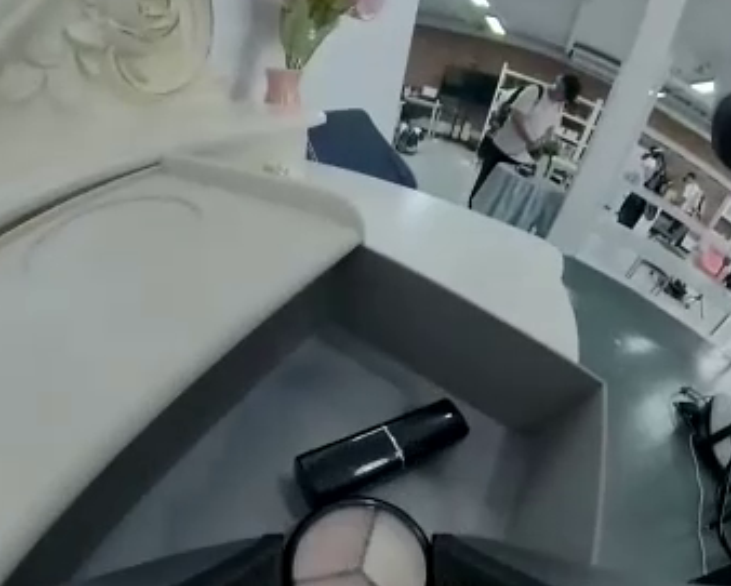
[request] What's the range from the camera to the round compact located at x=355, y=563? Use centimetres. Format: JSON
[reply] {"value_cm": 7.5}
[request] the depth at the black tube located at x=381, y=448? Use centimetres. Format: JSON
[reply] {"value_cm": 11.9}
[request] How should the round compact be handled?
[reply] hold it by its rim, gently
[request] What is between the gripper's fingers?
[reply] a round, black-rimmed makeup compact
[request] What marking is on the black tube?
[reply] a thin silver line or outline
